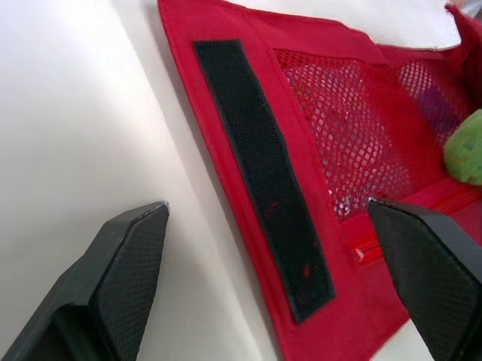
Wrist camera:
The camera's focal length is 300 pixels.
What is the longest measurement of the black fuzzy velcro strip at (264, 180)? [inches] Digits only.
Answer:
4.3
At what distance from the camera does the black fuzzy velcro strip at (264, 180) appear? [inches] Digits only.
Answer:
4.3
